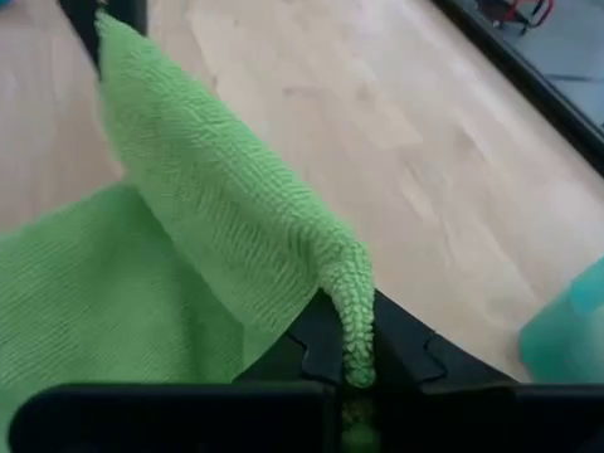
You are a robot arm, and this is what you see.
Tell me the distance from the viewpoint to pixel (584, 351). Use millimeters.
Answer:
170 mm
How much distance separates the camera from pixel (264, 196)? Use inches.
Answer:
4.3 in
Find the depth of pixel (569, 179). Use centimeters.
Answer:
32.7 cm
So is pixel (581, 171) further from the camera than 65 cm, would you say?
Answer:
No
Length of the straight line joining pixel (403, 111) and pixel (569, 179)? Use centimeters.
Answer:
14.7 cm
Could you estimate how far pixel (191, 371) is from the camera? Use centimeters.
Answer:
15.5 cm
